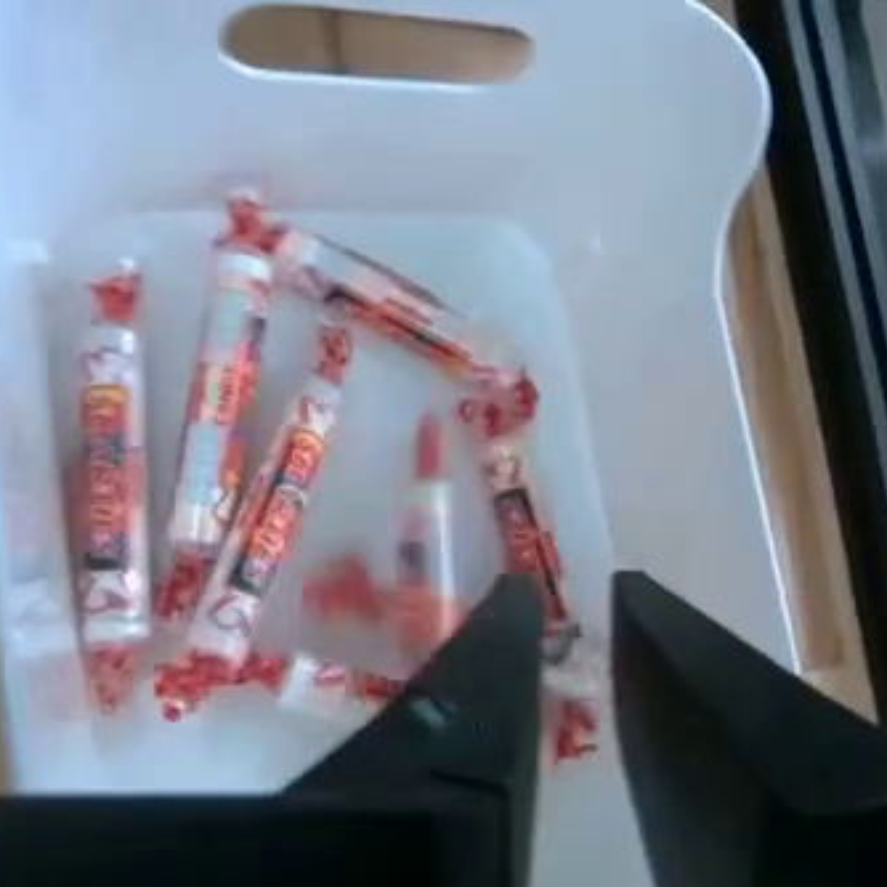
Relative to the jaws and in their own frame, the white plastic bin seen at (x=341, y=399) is 4.8 cm left, 0.4 cm up and 8.8 cm forward.
